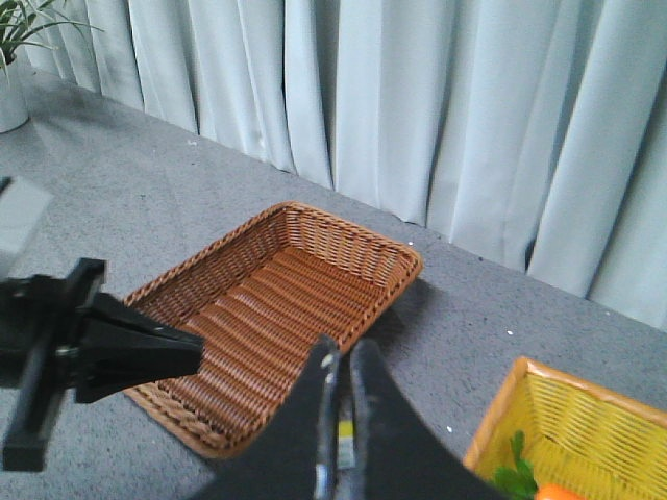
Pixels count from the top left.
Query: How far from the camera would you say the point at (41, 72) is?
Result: 133.9 centimeters
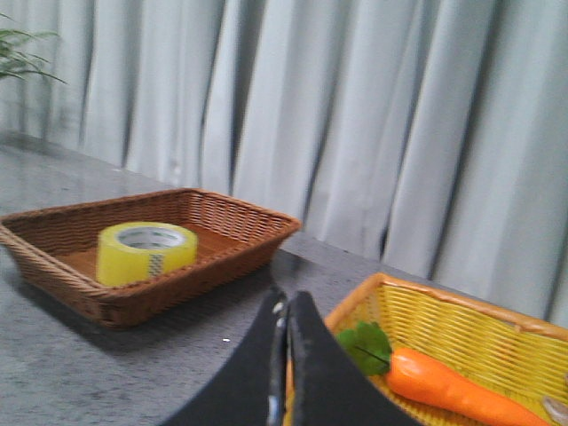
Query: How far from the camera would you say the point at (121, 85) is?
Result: 102.9 centimeters
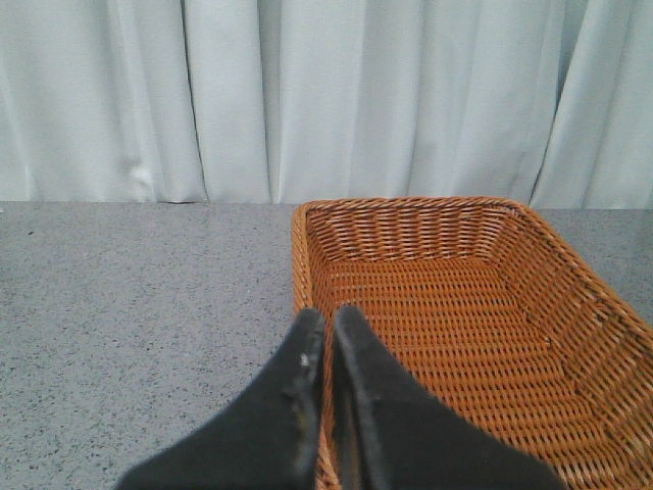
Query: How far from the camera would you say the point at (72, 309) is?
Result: 44.7 centimeters
